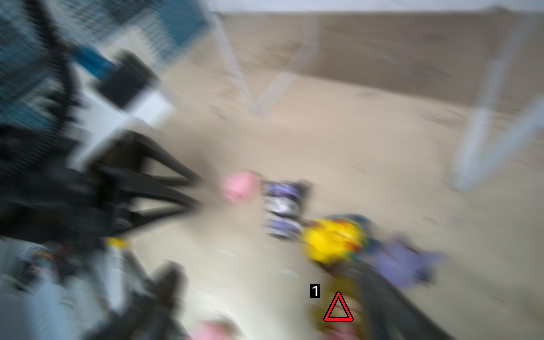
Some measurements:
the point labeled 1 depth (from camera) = 15.2 cm
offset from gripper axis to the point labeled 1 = right 5.7 cm; down 7.4 cm
